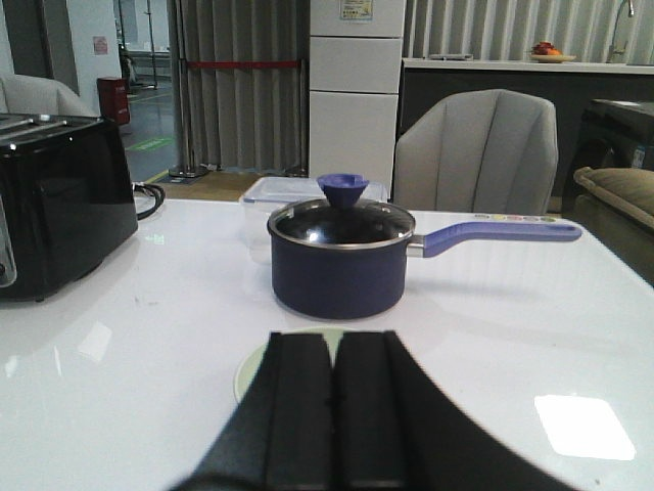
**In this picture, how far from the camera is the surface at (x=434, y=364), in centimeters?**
48.3cm

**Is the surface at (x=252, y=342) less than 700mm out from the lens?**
yes

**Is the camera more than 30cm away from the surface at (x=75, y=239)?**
yes

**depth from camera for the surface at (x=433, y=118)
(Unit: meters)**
1.611m

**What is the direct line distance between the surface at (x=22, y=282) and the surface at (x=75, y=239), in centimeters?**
7.6cm

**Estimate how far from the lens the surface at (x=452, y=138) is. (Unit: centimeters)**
161.7cm

